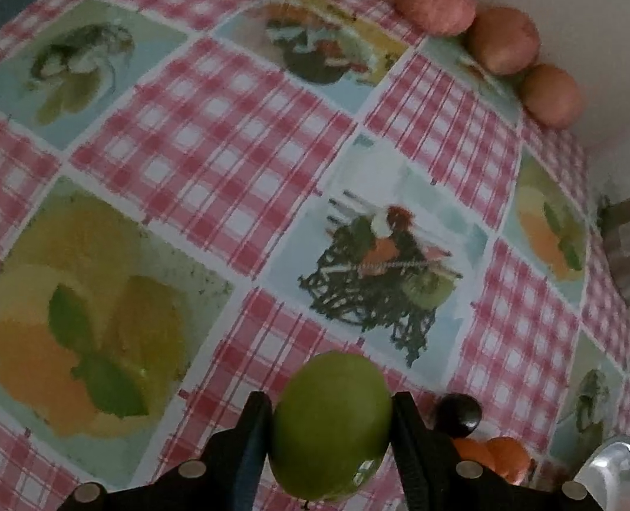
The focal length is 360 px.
(1) point 432,62 vs point 164,227, which is further away
Solution: point 432,62
(2) point 52,455 vs point 77,206, which is further away
Solution: point 77,206
(3) point 499,310 vs point 52,229, which is further away
Solution: point 499,310
(4) Is point 277,272 less than 3 inches out from the lens? (Y/N)
Solution: N
(5) What's the straight distance from point 499,310 over to point 164,227? Roughly is fine.
Solution: ~8 inches
(6) Work out how far point 52,229 is from point 52,455. Roughly is fine.
Solution: ~4 inches
